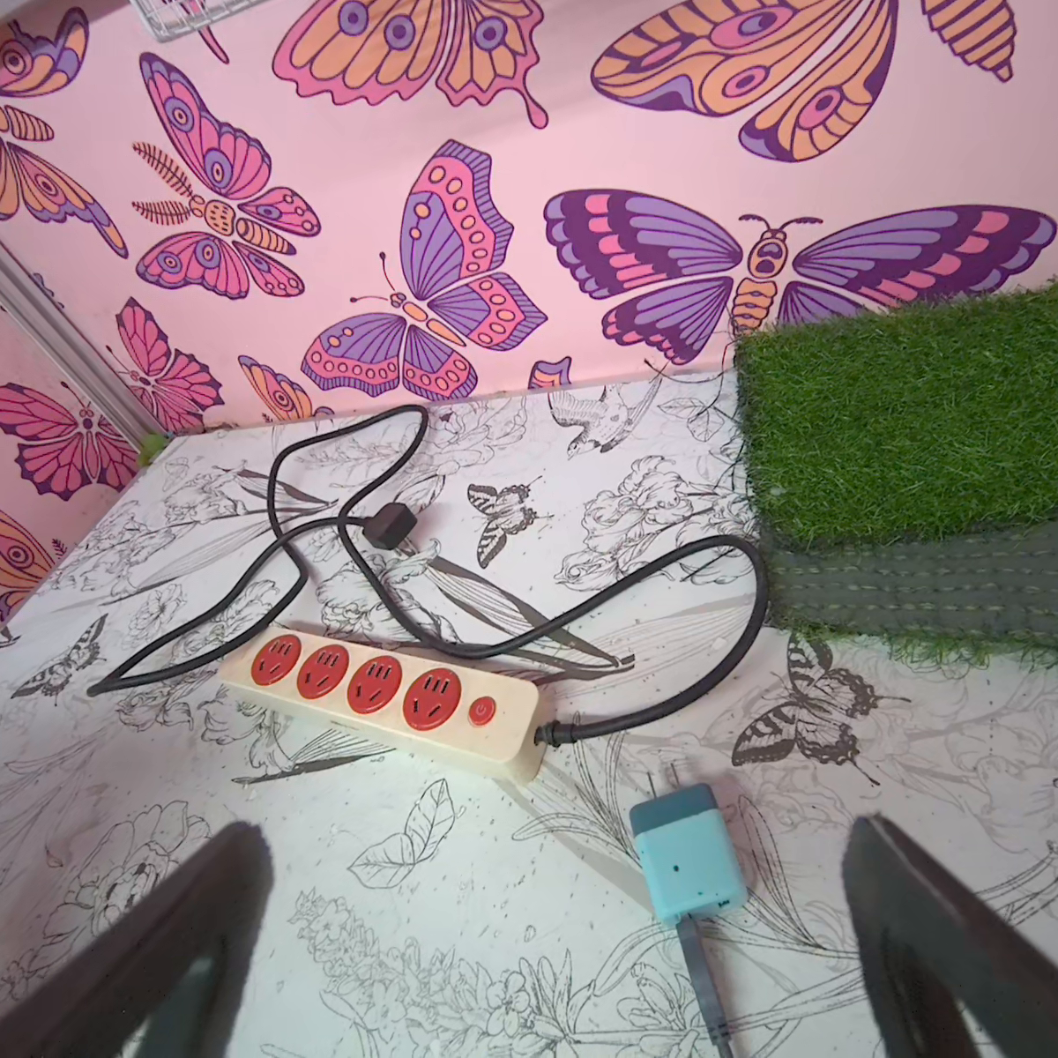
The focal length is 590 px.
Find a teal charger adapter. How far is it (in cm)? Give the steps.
Pixel: (685, 860)
Endpoints: (641, 867), (731, 841)
Size in pixels = sqrt((731 - 641)^2 + (867 - 841)^2) = 94 px
True size: about 4.1 cm
Depth = focal length * true size / size in pixels = 590 * 4.1 / 94 = 25.7 cm
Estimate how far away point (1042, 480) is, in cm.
33.5
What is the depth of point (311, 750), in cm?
39.0
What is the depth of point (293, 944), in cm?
31.3
